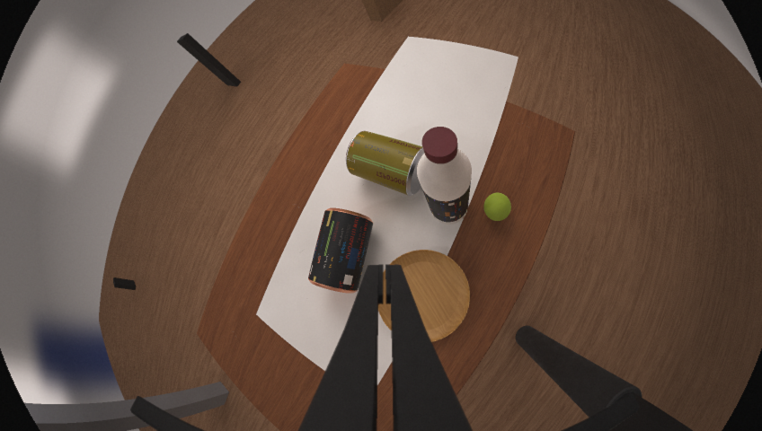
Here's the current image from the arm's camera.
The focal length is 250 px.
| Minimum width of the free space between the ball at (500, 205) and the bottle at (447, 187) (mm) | 23 |
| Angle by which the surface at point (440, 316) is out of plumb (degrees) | 90 |
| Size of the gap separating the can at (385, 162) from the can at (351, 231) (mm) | 52 |
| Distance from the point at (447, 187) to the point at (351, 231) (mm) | 150 |
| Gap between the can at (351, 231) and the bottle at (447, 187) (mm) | 83 |
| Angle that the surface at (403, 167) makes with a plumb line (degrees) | 69 |
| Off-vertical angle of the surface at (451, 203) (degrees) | 0 |
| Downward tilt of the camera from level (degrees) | 67 |
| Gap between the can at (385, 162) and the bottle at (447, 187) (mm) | 22 |
